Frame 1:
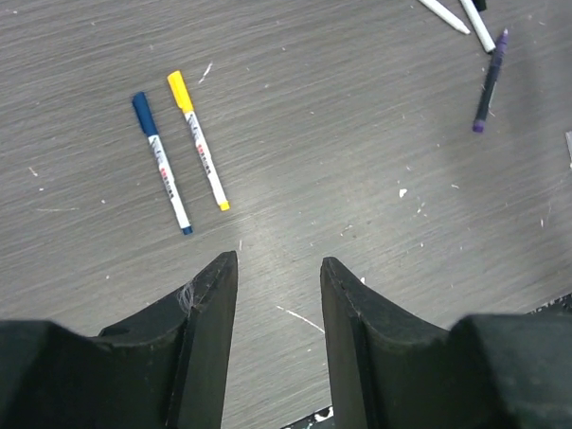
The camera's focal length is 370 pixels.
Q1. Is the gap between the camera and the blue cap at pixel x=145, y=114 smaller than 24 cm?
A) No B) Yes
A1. A

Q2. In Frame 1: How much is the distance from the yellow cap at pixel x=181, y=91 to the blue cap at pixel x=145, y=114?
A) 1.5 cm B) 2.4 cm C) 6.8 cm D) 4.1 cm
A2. D

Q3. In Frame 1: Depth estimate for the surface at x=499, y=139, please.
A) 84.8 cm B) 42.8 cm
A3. B

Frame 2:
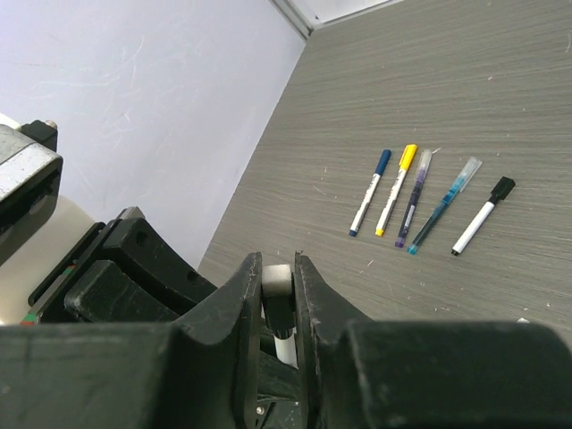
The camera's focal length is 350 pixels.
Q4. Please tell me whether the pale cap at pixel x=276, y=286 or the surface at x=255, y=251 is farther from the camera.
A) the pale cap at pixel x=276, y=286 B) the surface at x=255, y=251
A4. B

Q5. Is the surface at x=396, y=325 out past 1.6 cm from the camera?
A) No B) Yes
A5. B

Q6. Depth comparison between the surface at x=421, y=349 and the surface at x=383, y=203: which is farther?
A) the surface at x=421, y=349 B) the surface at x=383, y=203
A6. B

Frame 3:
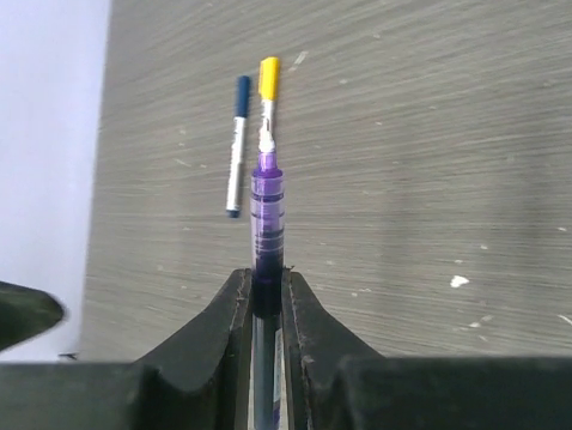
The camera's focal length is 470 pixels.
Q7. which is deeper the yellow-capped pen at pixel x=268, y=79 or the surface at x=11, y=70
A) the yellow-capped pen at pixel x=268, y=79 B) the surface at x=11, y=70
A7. B

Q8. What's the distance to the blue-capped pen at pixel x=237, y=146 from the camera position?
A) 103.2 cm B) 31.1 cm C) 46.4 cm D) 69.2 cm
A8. C

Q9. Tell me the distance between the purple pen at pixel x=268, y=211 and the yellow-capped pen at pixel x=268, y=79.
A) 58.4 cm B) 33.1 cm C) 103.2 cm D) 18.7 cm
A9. B

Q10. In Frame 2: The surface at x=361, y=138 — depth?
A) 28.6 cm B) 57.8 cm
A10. B

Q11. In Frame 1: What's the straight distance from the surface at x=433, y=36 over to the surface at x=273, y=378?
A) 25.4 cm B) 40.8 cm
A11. B

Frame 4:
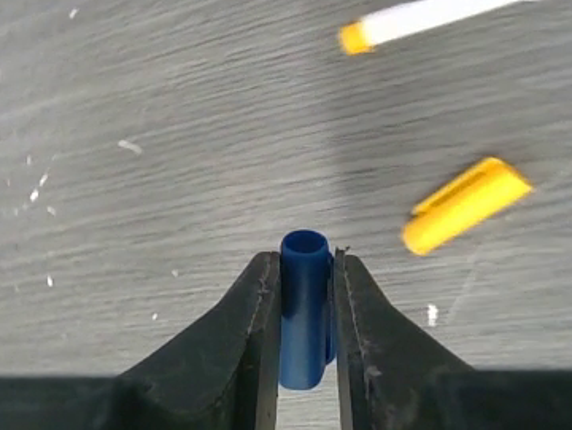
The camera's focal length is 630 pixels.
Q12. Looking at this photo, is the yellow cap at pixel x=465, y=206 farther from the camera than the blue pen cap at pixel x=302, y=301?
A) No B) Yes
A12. B

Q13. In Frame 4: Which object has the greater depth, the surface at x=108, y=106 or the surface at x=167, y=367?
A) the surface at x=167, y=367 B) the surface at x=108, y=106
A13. B

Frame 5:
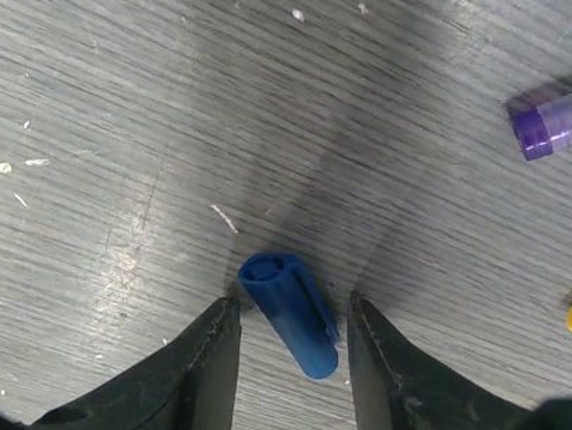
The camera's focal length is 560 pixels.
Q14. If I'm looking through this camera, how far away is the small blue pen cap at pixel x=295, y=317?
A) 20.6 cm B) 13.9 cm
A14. B

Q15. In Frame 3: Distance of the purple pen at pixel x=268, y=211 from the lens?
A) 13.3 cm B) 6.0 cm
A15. A

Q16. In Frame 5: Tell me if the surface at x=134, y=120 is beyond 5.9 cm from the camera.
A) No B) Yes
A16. B

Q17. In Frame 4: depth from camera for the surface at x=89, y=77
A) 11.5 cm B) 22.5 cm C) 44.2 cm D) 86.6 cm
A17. B

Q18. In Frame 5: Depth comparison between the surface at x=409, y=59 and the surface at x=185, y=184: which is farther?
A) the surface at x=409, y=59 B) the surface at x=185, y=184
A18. B

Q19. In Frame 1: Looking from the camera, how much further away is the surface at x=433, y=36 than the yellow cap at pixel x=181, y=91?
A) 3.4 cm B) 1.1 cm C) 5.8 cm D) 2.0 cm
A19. C

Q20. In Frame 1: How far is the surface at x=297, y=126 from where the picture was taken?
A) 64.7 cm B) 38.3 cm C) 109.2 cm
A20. B

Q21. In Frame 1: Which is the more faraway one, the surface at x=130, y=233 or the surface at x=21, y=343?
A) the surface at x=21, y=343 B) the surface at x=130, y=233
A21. B

